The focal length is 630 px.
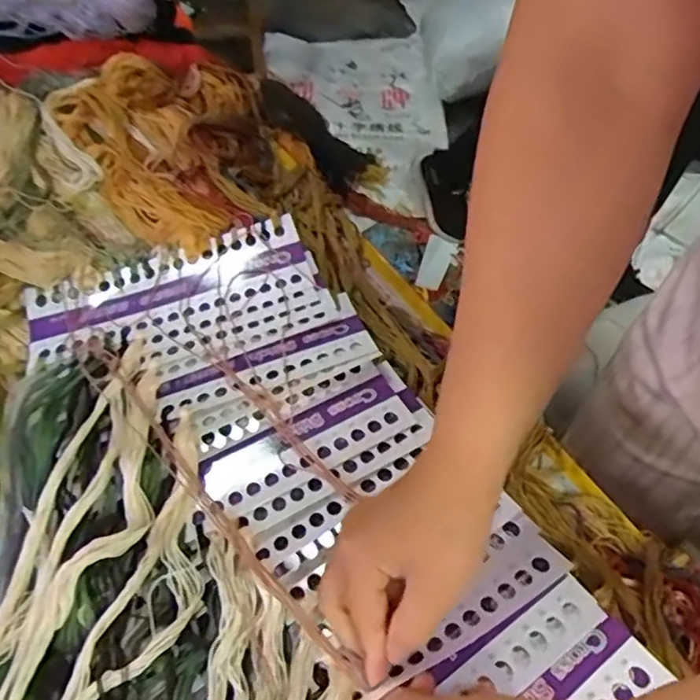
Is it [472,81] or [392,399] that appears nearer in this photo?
[392,399]

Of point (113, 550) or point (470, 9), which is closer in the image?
point (113, 550)

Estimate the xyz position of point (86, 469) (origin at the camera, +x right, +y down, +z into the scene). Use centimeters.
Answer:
(-18.3, 8.3, 43.9)

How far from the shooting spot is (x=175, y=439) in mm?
445

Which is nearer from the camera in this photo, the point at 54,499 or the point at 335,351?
the point at 54,499

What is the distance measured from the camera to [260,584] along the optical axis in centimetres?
38.4

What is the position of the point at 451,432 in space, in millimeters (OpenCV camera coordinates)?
(54, 44, 338)

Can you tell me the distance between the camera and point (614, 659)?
1.203 feet

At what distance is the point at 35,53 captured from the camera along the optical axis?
65.4cm

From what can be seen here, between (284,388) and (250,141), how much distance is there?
34.7 cm

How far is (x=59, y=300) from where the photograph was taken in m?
0.548

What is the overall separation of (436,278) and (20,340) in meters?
1.028

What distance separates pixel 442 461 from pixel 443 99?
5.042 ft

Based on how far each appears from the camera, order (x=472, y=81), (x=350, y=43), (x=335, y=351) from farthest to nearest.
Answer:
1. (x=350, y=43)
2. (x=472, y=81)
3. (x=335, y=351)

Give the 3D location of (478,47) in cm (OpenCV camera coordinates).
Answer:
(34.7, -81.6, 170.8)

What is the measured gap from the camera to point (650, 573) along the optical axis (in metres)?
0.436

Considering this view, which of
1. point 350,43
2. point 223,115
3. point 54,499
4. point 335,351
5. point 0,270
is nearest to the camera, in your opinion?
point 54,499

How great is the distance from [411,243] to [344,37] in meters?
0.915

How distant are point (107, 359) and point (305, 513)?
0.676 feet

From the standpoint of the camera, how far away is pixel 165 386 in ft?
1.582

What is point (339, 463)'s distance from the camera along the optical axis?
437 millimetres

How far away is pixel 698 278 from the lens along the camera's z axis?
0.448 metres
